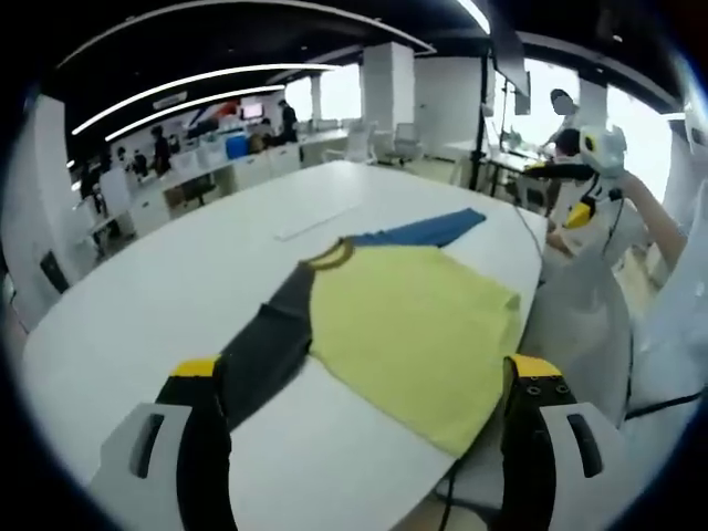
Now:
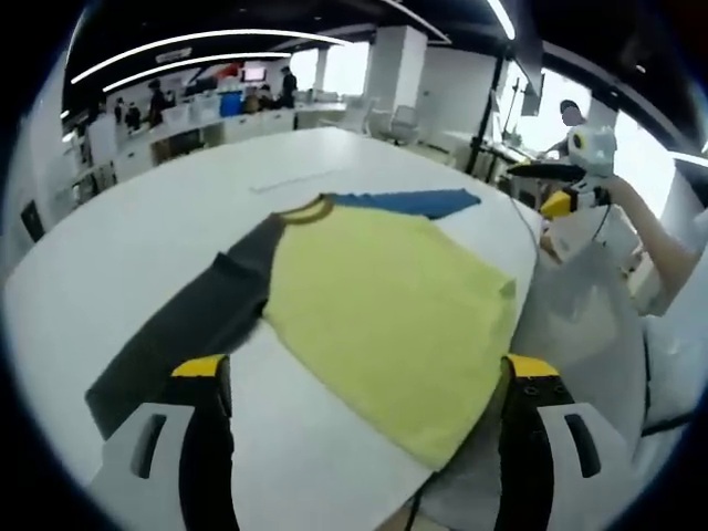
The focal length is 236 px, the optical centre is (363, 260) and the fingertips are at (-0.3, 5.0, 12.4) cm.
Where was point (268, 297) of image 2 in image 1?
[311, 337]
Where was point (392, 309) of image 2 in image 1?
[414, 334]
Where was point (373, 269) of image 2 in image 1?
[395, 302]
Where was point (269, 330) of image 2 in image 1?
[317, 363]
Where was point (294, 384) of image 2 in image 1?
[342, 403]
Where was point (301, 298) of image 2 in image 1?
[339, 334]
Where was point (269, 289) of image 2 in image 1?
[311, 330]
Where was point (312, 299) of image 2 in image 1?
[349, 334]
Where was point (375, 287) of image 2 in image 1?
[399, 318]
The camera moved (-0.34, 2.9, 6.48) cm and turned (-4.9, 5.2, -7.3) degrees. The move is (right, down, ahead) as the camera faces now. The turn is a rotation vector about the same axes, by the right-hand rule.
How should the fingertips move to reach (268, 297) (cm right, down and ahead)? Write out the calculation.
Same point in image 1: (311, 337)
Lens distortion: too large to triangulate
Depth ≈ 26.5 cm
Right of the camera ≈ -11.5 cm
Down from the camera ≈ 4.4 cm
From the fingertips = (right, down, depth) − fingertips = (-11.5, 4.4, 26.5) − (-0.3, 5.0, 12.4) = (-11.2, -0.6, 14.1) cm
Between the fingers? no
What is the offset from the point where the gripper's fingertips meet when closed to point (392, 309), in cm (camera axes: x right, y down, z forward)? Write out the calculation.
Same point in image 1: (414, 334)
Lens distortion: small
Without the rotation = (414, 334) rotated by (4.9, -5.2, 7.3) degrees = (383, 316)
Shift in x = 383 − 392 = -9 px, too small to triangulate
Depth ≈ 28.6 cm
Right of the camera ≈ 3.5 cm
Down from the camera ≈ 6.1 cm
From the fingertips = (right, down, depth) − fingertips = (3.5, 6.1, 28.6) − (-0.3, 5.0, 12.4) = (3.8, 1.1, 16.2) cm
Between the fingers? no
